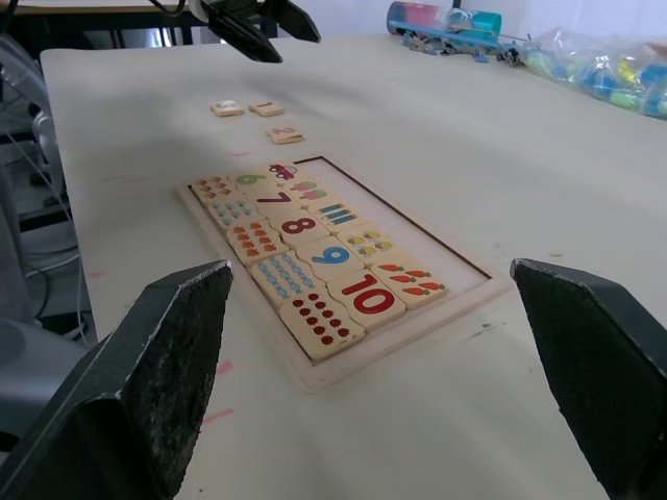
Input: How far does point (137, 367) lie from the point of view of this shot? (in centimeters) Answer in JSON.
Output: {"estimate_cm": 5.9}
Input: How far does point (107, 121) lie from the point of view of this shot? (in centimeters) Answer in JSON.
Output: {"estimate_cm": 41.5}
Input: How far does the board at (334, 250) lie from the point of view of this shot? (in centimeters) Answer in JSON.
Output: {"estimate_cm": 24.3}
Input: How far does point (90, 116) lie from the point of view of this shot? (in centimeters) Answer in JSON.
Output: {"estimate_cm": 42.8}
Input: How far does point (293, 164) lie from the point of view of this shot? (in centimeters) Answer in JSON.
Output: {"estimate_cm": 34.4}
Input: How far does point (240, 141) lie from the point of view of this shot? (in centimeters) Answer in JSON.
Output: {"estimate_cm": 38.6}
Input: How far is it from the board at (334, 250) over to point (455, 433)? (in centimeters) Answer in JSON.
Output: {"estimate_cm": 12.1}
